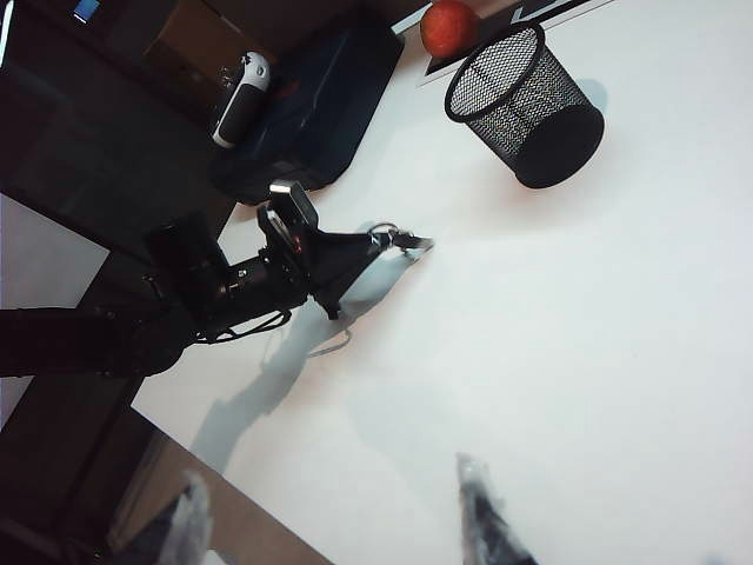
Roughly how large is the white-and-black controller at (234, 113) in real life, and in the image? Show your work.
Actual size ≈ 16.2 cm
Opposite edges: (220, 145), (261, 56)
Apparent size = sqrt((261 - 220)^2 + (145 - 56)^2) = 98 px
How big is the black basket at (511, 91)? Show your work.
Actual size ≈ 12.7 cm
Opposite edges: (479, 48), (567, 176)
Apparent size = sqrt((567 - 479)^2 + (176 - 48)^2) = 155 px
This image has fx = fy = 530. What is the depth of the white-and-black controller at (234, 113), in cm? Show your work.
Depth = focal length * actual size / apparent size = 530 * 16.2 / 98 = 87.6 cm
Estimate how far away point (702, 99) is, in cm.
37.8
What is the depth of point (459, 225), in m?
0.513
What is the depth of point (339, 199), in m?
0.743
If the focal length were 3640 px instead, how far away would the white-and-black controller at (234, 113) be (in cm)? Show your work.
Depth = focal length * actual size / apparent size = 3640 * 16.2 / 98 = 601.7 cm
